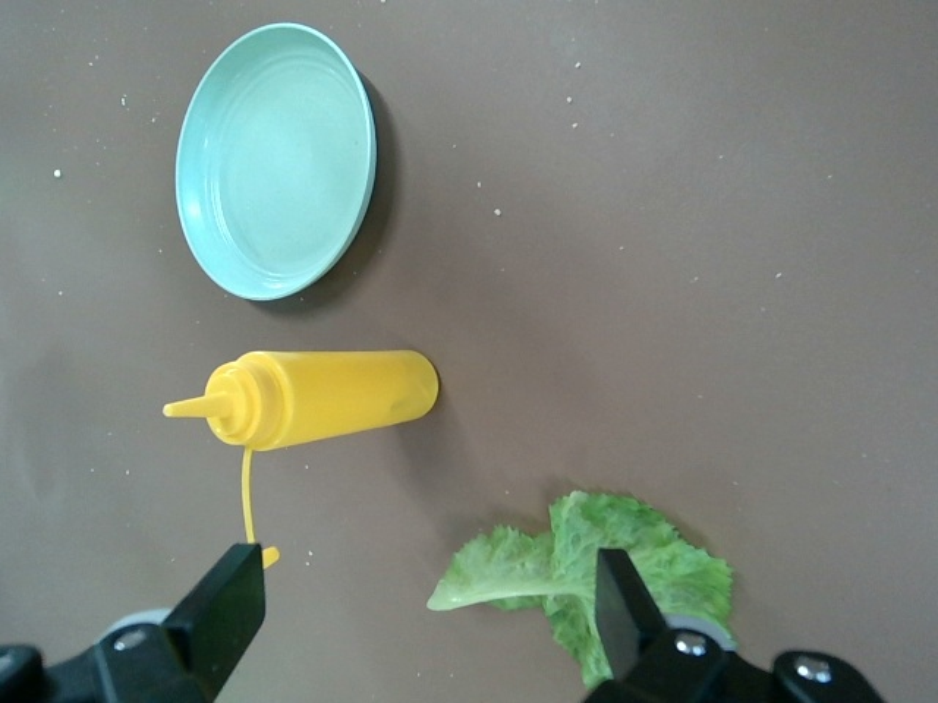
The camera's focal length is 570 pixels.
Starting at the lettuce leaf and applying the offset to the bottle at pixel x=268, y=399 twice, on which side of the bottle at pixel x=268, y=399 do you land, left or right? Format: JSON
=> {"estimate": "left"}
In a mirror-image copy of the picture, is the lettuce leaf farther right than the bottle at pixel x=268, y=399? Format: JSON
=> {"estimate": "no"}
